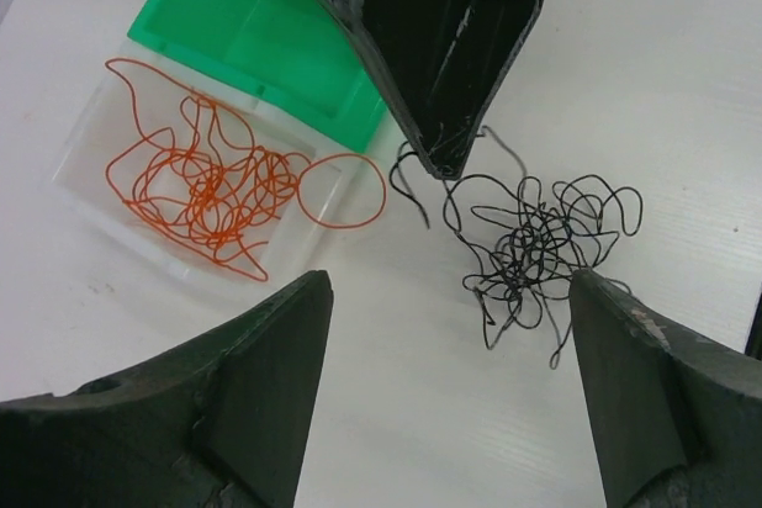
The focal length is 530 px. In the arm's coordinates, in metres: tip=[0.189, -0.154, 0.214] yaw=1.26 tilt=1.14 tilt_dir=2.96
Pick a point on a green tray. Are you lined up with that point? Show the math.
Green tray: at (231, 17)
Where the gripper would land if lowered straight down: (534, 315)
Offset right in the picture ≈ -0.231 m
Offset up in the picture ≈ 0.239 m
Picture right, in the arm's axes = (cos(yaw), sin(yaw)) = (cos(1.26), sin(1.26)) = (0.306, 0.952)
Picture up, in the arm's axes = (-sin(yaw), cos(yaw)) = (-0.952, 0.306)
Move = offset right × picture right + offset up × picture up = -0.231 × (0.306, 0.952) + 0.239 × (-0.952, 0.306) = (-0.298, -0.147) m
New position = tip + move = (0.189, -0.154) + (-0.298, -0.147) = (-0.109, -0.301) m
Distance to move = √((-0.298)² + (-0.147)²) = 0.332 m
Lined up (within 0.02 m)? 0.332 ≥ 0.02, so no
